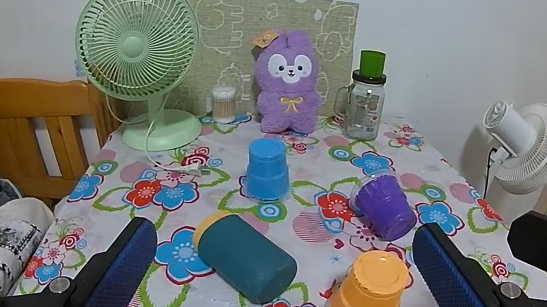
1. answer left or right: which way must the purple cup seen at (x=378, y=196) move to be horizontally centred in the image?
left
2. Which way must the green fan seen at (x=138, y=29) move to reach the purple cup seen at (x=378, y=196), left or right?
right
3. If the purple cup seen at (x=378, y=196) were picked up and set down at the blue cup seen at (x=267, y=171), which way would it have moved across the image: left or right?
left
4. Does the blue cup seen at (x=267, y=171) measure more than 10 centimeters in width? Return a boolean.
false
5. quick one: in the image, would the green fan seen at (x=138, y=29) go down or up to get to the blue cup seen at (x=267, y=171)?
down
